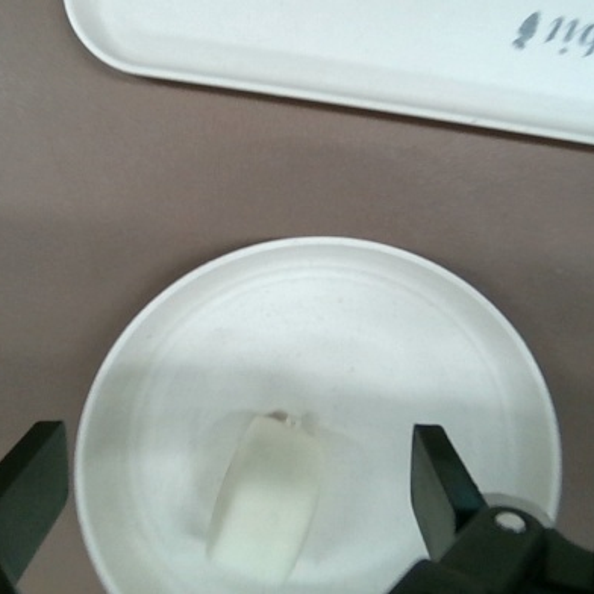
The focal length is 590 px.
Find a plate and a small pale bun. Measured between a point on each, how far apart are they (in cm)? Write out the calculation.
Plate: at (394, 320), depth ≈ 25.8 cm
Small pale bun: at (267, 497), depth ≈ 24.0 cm
Gap across the image ≈ 9.0 cm
Depth gap = 25.8 - 24.0 = 1.8 cm
Total distance = √(gap across the image² + depth gap²) = √(9.0² + 1.8²) = 9.2 cm
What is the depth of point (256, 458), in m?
0.25
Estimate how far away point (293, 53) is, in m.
0.25
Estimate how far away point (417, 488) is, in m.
0.14
